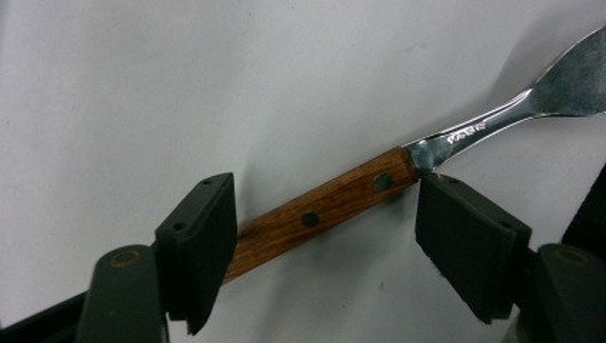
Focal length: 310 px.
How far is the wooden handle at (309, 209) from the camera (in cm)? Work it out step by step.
True span ≈ 1.3 cm
Edges: (303, 196), (321, 230)
Span in the image = √((321 − 303)² + (230 − 196)²) = 38 px
Distance from the camera = focal length × true span / span in the image = 310 × 1.3 / 38 = 10.6 cm
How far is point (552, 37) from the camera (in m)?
0.098
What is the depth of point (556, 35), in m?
0.098
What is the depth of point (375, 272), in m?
0.116
